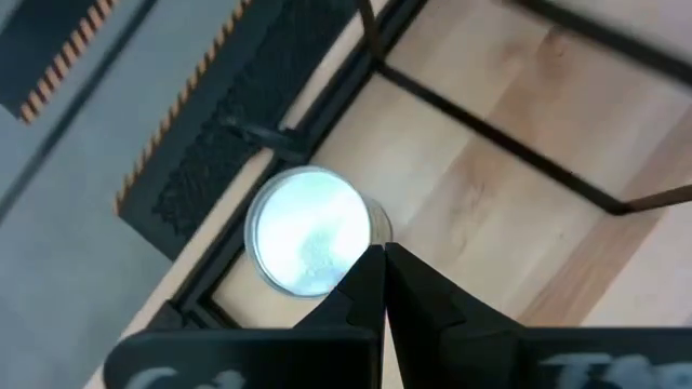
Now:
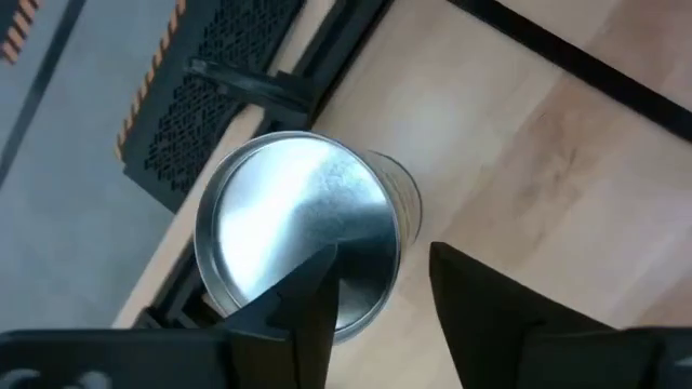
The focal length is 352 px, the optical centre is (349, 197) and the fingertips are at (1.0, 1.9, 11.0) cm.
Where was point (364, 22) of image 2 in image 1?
[346, 97]
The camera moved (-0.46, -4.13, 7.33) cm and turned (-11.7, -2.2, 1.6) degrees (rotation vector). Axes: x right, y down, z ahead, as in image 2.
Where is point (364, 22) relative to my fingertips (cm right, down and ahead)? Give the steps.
Same point in image 1: (346, 97)
Lens distortion: small
With the camera's turn undone = (346, 97) rotated by (11.7, 2.2, -1.6) degrees = (356, 13)
Disparity in y = 13 - 22 = -9 px, too small to triangulate
Depth by eye: about 19.5 cm
Right of the camera = (x - centre x) * depth / focal length = (364 - 349) * 19.5 / 352 = 0.8 cm
Down from the camera = (y - centre y) * depth / focal length = (22 - 197) * 19.5 / 352 = -9.7 cm
From the fingertips = (right, down, depth) - fingertips = (0.8, -9.7, 19.5) - (1.0, 1.9, 11.0) = (-0.2, -11.6, 8.5) cm
If I closed now, would that point be between the fingertips? no
